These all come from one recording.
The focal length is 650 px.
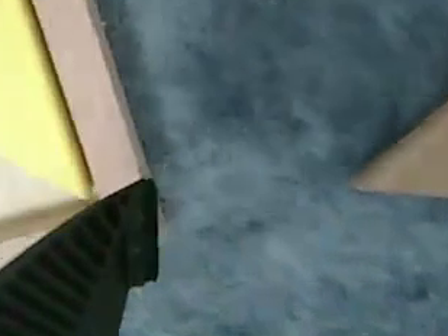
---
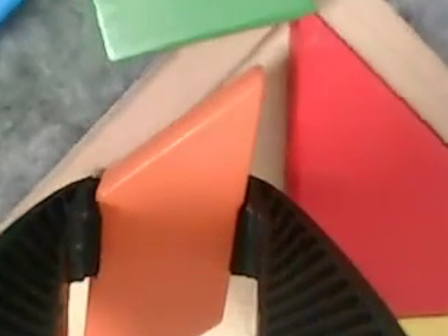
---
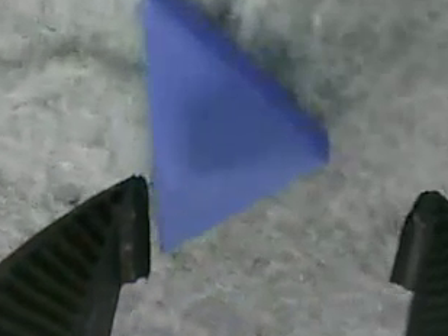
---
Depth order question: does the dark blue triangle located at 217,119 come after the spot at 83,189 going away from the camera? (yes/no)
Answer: no
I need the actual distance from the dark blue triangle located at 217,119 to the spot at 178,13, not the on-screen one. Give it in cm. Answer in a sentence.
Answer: The distance is about 2.2 centimeters.
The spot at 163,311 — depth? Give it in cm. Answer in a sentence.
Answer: That's 17.8 centimeters.
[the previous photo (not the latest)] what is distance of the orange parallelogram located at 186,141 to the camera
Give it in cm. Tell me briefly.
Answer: 11.2 centimeters or so.
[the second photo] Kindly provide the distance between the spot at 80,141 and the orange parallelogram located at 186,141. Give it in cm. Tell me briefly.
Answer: Around 2.7 centimeters.
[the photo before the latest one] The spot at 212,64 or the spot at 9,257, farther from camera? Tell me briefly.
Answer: The spot at 212,64, I'd say.
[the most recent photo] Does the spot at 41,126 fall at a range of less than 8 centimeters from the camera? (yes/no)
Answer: no
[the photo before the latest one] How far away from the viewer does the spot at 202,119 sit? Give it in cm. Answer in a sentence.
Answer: That's 11.1 centimeters.
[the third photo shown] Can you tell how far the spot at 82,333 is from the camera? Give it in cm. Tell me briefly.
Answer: Looks like 9.3 centimeters.
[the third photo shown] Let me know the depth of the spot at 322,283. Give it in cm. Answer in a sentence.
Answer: I'd say 16.4 centimeters.
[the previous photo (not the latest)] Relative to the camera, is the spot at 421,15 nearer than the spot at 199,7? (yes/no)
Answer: no
